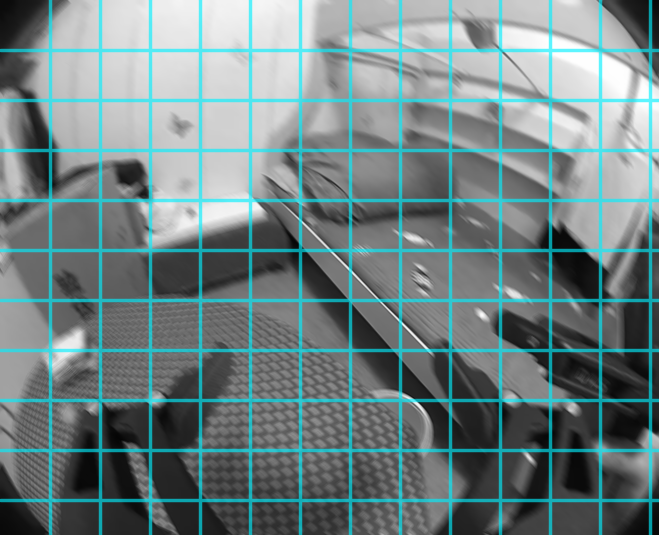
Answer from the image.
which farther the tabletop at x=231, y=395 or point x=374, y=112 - point x=374, y=112
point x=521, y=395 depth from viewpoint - 482 mm
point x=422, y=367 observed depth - 681 mm
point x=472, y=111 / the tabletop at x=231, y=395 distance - 1887 mm
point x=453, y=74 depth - 1201 mm
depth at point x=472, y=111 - 1230 mm
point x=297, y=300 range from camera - 1325 mm
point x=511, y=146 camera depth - 1091 mm
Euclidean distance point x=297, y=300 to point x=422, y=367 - 796 mm
